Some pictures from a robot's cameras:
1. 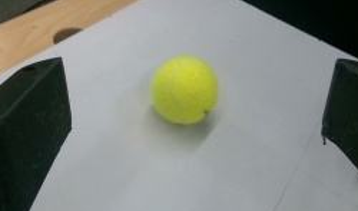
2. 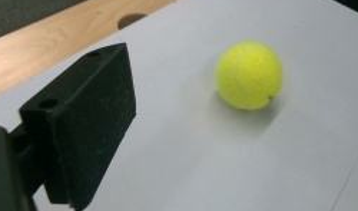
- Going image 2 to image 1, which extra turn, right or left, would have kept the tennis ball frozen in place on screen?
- Left
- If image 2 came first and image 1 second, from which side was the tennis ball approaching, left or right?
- Right
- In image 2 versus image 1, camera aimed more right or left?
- Left
